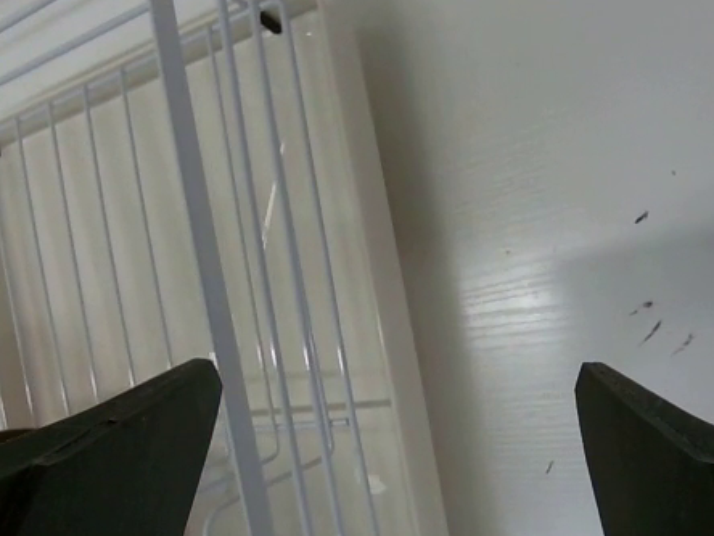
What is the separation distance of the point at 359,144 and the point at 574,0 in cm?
11.3

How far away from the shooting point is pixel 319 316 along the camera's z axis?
32.2 cm

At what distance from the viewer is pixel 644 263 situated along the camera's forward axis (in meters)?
0.260

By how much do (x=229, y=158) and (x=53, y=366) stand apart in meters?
0.199

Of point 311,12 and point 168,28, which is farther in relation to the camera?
point 311,12

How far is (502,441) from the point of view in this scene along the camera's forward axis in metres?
0.296

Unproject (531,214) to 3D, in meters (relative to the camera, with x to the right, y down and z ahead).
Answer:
(0.080, -0.024, 0.284)

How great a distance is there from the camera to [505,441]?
295 mm

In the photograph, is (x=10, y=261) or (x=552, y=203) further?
(x=10, y=261)

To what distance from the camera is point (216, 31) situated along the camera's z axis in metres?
0.336

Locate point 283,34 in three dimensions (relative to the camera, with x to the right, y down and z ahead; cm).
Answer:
(-3.5, -11.4, 31.9)

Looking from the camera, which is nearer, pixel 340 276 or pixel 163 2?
pixel 163 2

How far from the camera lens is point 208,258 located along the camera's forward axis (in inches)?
7.76

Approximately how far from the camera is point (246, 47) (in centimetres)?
33.2

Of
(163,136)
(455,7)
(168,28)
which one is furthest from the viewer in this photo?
(163,136)

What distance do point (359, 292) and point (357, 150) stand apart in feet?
0.225

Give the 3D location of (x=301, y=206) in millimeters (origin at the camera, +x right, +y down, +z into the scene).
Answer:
(-27, -30, 323)

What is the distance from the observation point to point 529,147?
0.283 m

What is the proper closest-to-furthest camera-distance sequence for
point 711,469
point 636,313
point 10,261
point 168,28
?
point 711,469 < point 168,28 < point 636,313 < point 10,261

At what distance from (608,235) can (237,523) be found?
257 millimetres

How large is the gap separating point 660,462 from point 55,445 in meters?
0.091

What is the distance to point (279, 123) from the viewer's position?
32.6cm
